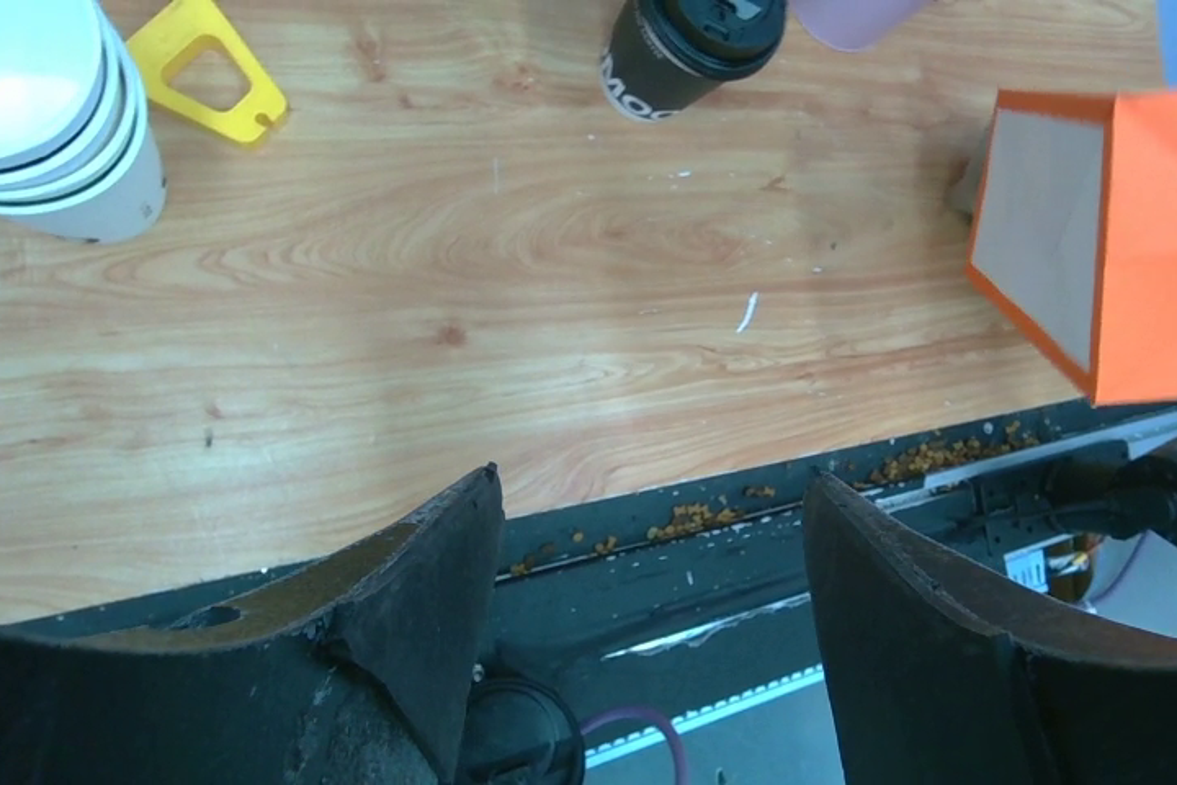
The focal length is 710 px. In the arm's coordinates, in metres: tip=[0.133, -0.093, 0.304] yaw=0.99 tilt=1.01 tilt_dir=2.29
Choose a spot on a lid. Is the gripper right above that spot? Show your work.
Lid: at (26, 53)
Where the gripper would land: (455, 454)
Error right in the picture ~ -0.156 m
Error up in the picture ~ 0.126 m
Picture right, in the arm's axes = (cos(yaw), sin(yaw)) = (cos(0.99), sin(0.99)) = (0.549, 0.836)
Picture up, in the arm's axes = (-sin(yaw), cos(yaw)) = (-0.836, 0.549)
Move = error right * picture right + error up * picture up = -0.156 * (0.549, 0.836) + 0.126 * (-0.836, 0.549) = (-0.191, -0.061) m
Target = tip + move = (0.133, -0.093) + (-0.191, -0.061) = (-0.058, -0.154) m
Length of the move = sqrt((-0.191)**2 + (-0.061)**2) = 0.201 m
Lined up (within 0.02 m)? 0.201 >= 0.02, so no
